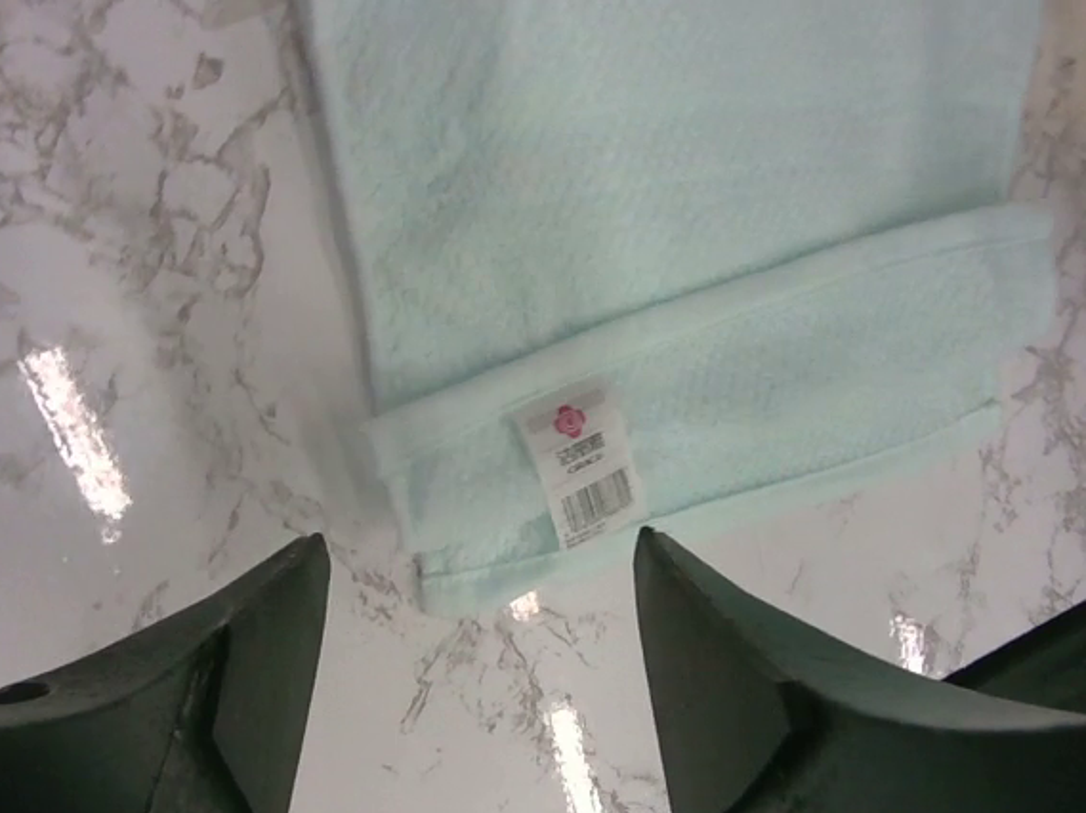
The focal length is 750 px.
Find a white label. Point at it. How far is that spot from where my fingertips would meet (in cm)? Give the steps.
Where the fingertips would meet: pixel (477, 554), depth ≈ 14.9 cm
White label: pixel (575, 434), depth ≈ 23.4 cm
Forward = object depth − fingertip depth = 23.4 − 14.9 = 8.5 cm
Right of the fingertips ≈ 3.0 cm
Down from the fingertips ≈ -2.7 cm
Straight-line distance = √(forward² + right² + down²) = √(8.5² + 3.0² + (-2.7)²) = 9.4 cm
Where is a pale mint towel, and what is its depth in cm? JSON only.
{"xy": [562, 166], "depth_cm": 21.5}
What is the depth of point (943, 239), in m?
0.267
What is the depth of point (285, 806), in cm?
11.7
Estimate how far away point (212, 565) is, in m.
0.206
